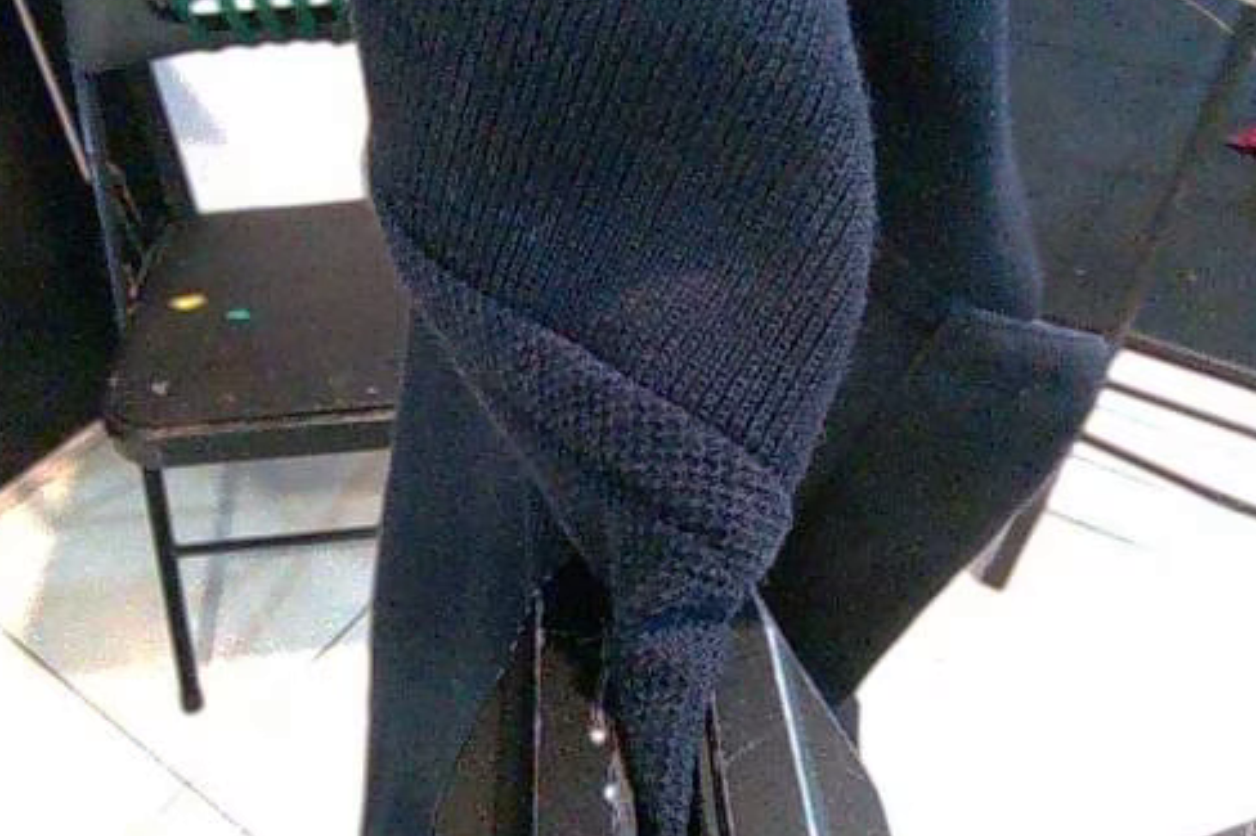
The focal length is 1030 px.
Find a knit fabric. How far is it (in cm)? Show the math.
Pixel: (621, 165)
Edges: (454, 360), (858, 312)
Apparent size = sqrt((858 - 454)^2 + (360 - 312)^2) = 407 px
Physical size ≈ 3.3 cm
Depth = focal length * physical size / apparent size = 1030 * 3.3 / 407 = 8.4 cm
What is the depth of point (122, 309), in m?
0.923
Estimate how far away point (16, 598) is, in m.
1.105
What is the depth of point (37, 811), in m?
0.927
